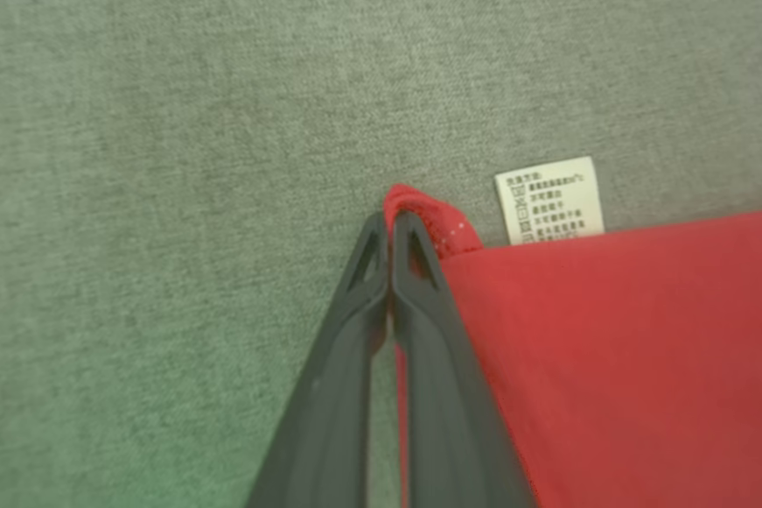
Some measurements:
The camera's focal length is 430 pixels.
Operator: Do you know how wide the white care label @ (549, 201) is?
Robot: 2.0 centimeters.
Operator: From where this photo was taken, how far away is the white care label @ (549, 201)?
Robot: 11.4 centimeters.
